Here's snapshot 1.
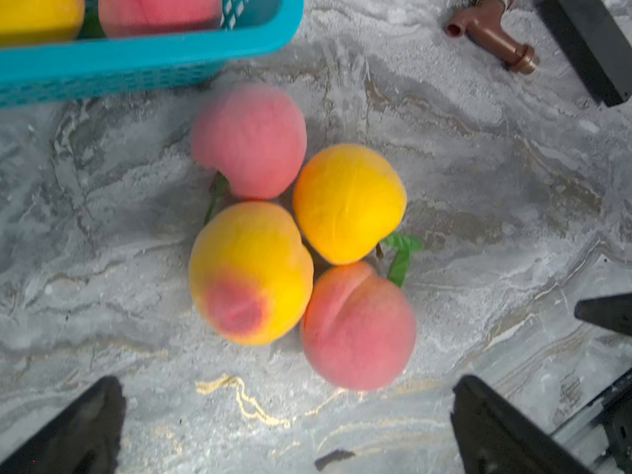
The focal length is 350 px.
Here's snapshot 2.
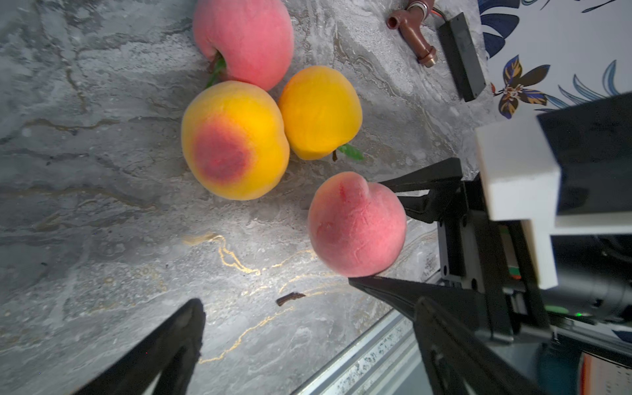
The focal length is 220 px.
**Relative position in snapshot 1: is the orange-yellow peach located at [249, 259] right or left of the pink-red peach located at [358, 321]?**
left

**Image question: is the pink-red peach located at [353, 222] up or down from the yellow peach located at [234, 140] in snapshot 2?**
down

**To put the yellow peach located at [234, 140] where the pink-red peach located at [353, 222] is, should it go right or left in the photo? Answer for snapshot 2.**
right

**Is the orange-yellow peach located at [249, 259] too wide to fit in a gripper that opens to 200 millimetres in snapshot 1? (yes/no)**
no

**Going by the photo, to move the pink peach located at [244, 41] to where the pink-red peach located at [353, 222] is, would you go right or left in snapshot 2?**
right

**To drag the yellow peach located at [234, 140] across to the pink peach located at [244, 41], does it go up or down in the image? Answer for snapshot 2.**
up

